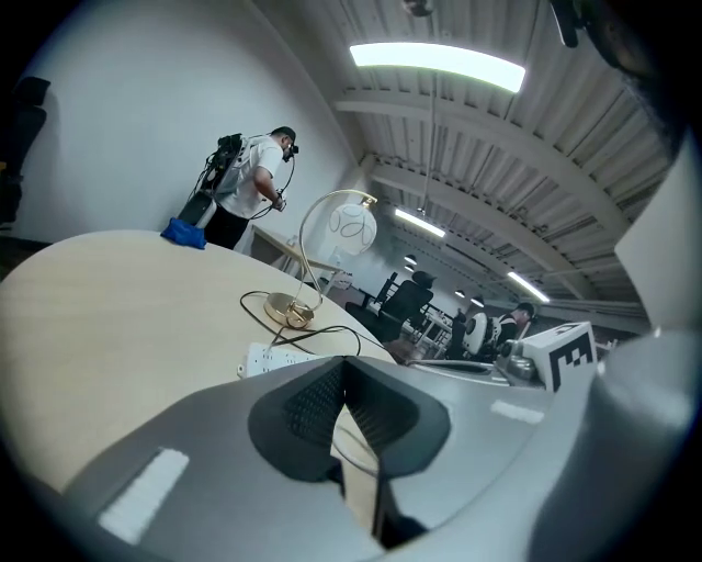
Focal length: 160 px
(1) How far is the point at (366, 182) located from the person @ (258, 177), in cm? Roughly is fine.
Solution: I get 262cm.
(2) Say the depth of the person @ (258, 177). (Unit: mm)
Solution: That's 838mm.
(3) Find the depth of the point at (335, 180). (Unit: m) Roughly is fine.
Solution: The point at (335, 180) sits about 2.57m away.
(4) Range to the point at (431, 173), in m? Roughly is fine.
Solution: Around 2.37m.
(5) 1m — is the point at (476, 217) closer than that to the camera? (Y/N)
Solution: N
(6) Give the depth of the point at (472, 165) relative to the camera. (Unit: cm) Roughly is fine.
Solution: Close to 169cm.
